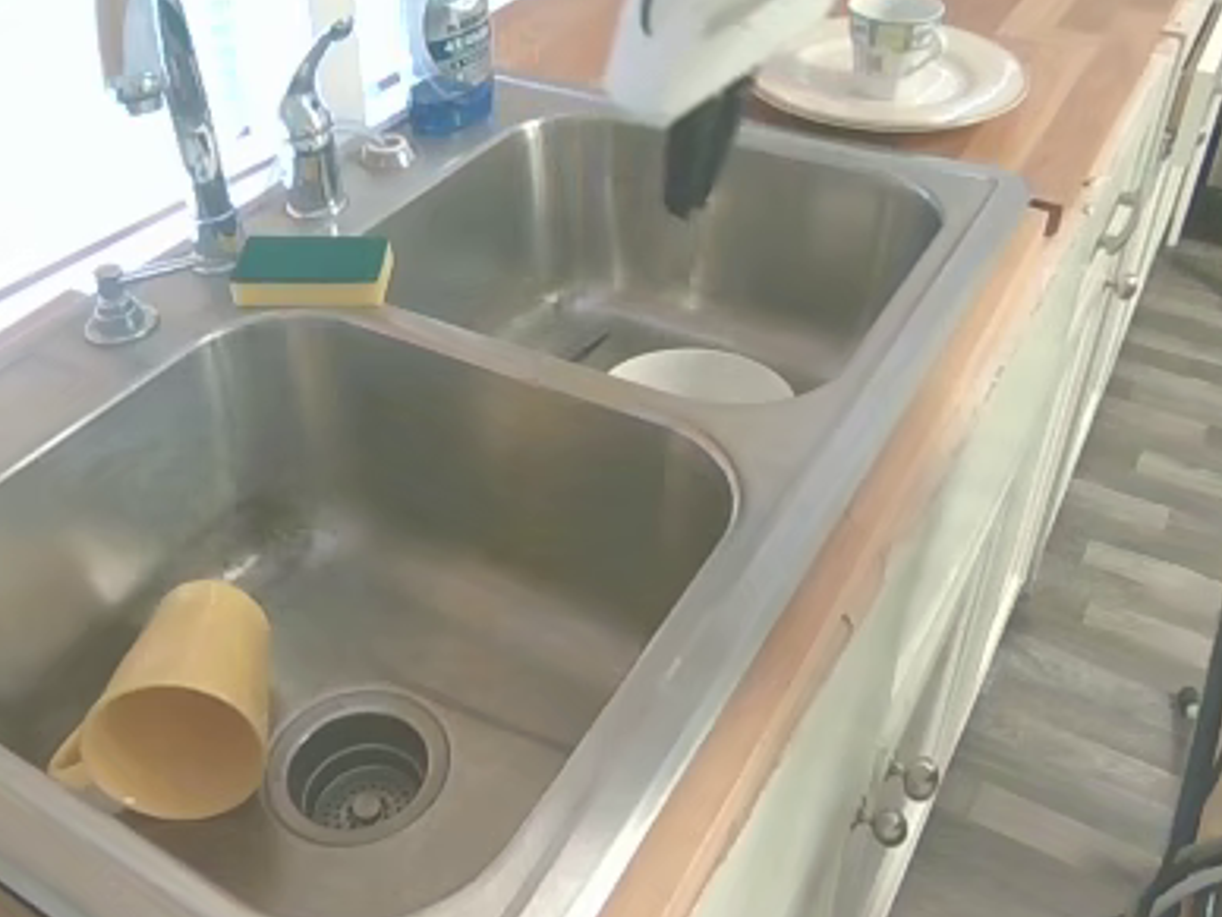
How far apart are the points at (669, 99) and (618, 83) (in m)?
0.027
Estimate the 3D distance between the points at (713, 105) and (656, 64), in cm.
9.2
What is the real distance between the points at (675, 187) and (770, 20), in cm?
11.3
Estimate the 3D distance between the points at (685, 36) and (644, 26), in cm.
2.1
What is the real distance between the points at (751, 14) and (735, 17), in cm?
1.9
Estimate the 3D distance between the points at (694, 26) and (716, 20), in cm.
3.0
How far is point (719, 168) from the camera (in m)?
0.751
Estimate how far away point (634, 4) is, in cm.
60.8
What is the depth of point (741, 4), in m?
0.649
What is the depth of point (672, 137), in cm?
72.0
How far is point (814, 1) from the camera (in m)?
0.724
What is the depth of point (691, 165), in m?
0.723
